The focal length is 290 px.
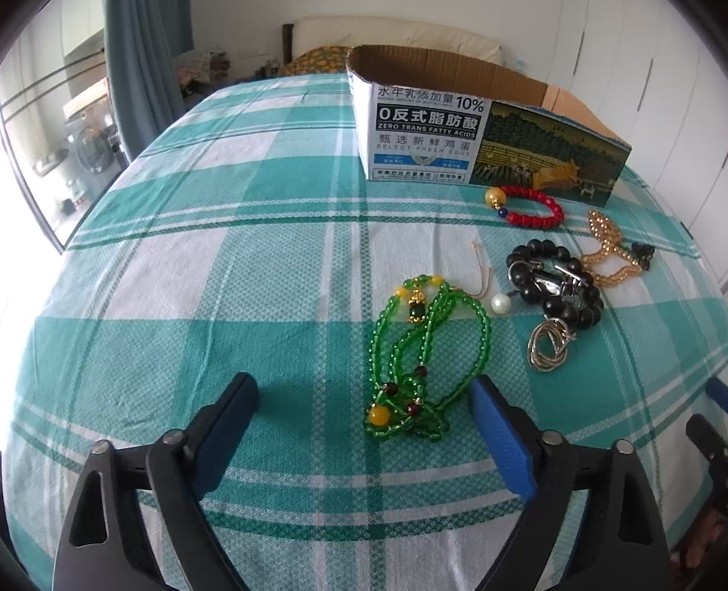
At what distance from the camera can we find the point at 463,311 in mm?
146

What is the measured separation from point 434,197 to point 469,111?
7.4 cm

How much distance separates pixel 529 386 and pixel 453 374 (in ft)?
0.138

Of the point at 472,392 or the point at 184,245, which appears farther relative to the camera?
the point at 184,245

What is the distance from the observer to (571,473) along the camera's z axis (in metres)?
0.049

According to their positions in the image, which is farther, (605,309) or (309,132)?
(309,132)

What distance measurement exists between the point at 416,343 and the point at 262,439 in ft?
0.266

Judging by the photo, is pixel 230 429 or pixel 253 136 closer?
pixel 230 429

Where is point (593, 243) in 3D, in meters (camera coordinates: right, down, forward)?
(0.204, -0.047, 0.194)

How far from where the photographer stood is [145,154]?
275 mm

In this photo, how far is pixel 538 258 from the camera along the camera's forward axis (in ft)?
0.561

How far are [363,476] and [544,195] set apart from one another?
261mm

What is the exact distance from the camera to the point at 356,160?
238 millimetres

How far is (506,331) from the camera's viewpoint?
0.139 metres

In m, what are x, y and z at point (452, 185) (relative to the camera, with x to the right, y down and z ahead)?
(0.074, -0.093, 0.222)

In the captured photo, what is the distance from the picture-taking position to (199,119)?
13.57 inches

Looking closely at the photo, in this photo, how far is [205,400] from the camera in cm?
11.0

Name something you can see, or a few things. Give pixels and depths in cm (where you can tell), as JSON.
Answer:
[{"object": "amber bead string", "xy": [607, 251]}, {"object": "black bead bracelet", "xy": [558, 279]}, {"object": "open cardboard box", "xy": [425, 130], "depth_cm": 18.2}, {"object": "silver chain", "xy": [549, 347]}, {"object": "green bead necklace", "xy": [425, 359]}, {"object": "white pearl", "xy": [500, 302], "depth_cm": 14.1}]
